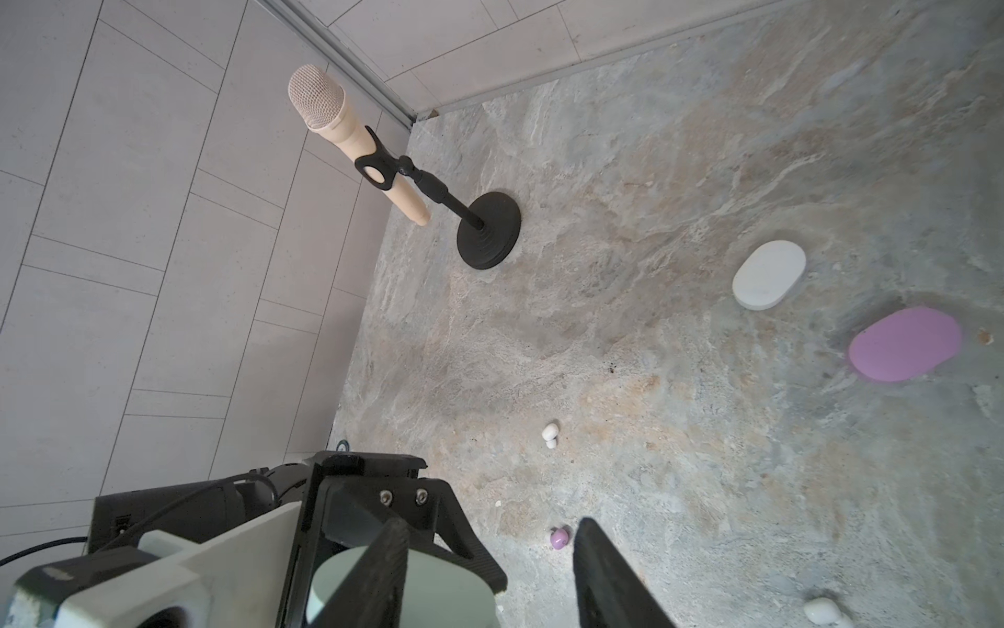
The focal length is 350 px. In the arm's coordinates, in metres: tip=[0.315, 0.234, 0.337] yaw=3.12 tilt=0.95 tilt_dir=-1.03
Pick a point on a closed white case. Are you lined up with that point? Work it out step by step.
Closed white case: at (769, 282)
Where the gripper would land, going straight down: (687, 475)
Gap right in the image: about 0.091 m
Gap up in the image: about 0.154 m
Image right, in the arm's axes = (cos(yaw), sin(yaw)) = (cos(3.12), sin(3.12)) = (-1.000, 0.022)
Image up, in the arm's axes = (-sin(yaw), cos(yaw)) = (-0.022, -1.000)
Move = gap right * image right + gap up * image up = 0.091 * (-1.000, 0.022) + 0.154 * (-0.022, -1.000) = (-0.094, -0.152) m
New position = tip + move = (0.315, 0.234) + (-0.094, -0.152) = (0.221, 0.082) m
Length of the move = sqrt((-0.094)^2 + (-0.152)^2) = 0.179 m
Lined up (within 0.02 m)? 0.179 >= 0.02, so no
